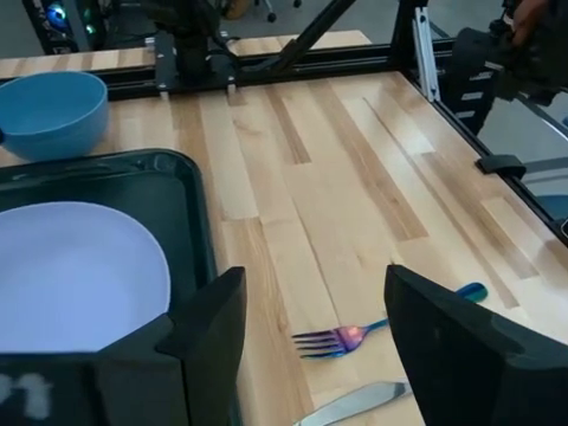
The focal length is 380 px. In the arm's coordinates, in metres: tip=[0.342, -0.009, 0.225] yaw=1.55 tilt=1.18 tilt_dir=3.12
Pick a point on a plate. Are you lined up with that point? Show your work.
Plate: pixel (43, 279)
Spot straight below the gripper: below the picture
Offset right in the picture ≈ -0.239 m
Offset up in the picture ≈ 0.158 m
Picture right, in the arm's axes = (cos(yaw), sin(yaw)) = (cos(1.55), sin(1.55)) = (0.021, 1.000)
Picture up, in the arm's axes = (-sin(yaw), cos(yaw)) = (-1.000, 0.021)
Move = offset right × picture right + offset up × picture up = -0.239 × (0.021, 1.000) + 0.158 × (-1.000, 0.021) = (-0.163, -0.236) m
Target = tip + move = (0.342, -0.009) + (-0.163, -0.236) = (0.179, -0.245) m
Length of the move = √((-0.163)² + (-0.236)²) = 0.287 m
Lined up (within 0.02 m)? 0.287 ≥ 0.02, so no
